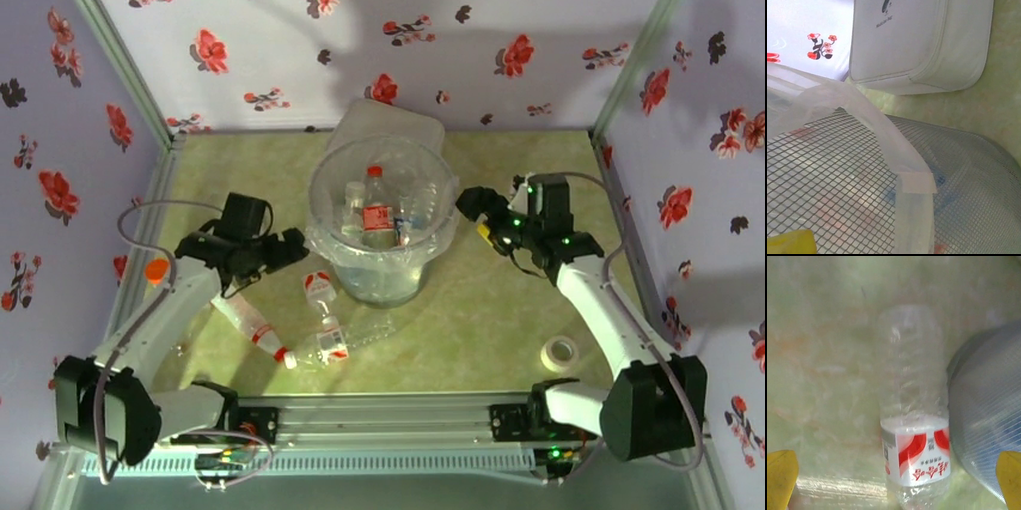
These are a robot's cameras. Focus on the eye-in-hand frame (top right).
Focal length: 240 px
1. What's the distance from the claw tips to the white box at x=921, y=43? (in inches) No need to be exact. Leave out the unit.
10
